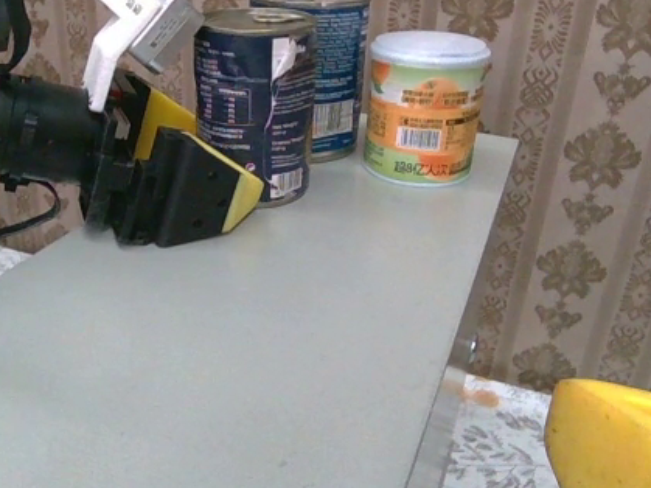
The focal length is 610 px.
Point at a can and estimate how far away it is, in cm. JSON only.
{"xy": [254, 52], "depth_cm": 32.9}
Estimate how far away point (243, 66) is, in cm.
33.3
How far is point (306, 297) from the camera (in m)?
0.287
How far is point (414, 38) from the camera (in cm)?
40.6
